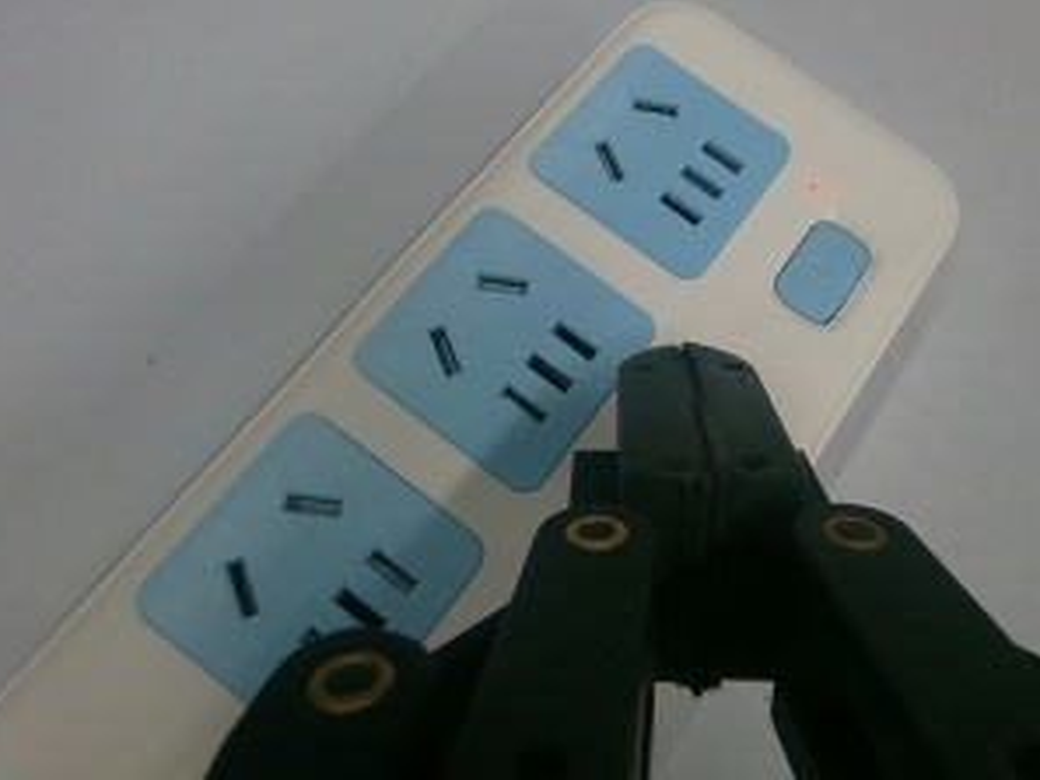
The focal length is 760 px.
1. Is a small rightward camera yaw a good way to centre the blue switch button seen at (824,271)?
Yes.
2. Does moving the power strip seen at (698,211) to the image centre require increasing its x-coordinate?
No.
